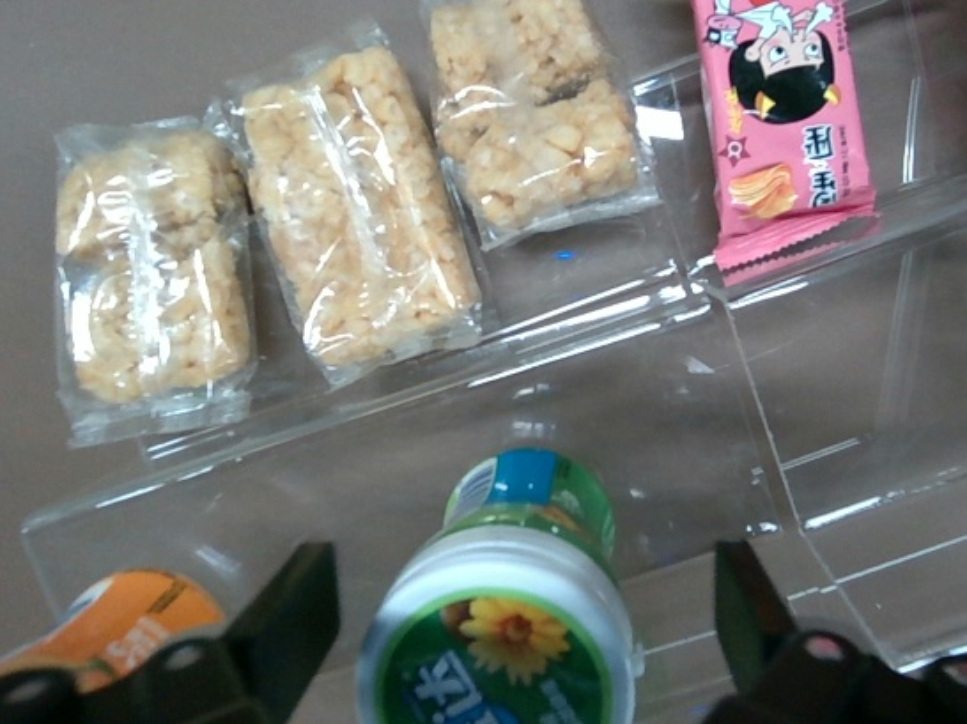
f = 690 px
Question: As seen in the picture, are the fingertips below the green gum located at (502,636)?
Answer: no

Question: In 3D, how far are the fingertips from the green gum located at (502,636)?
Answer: 29 millimeters

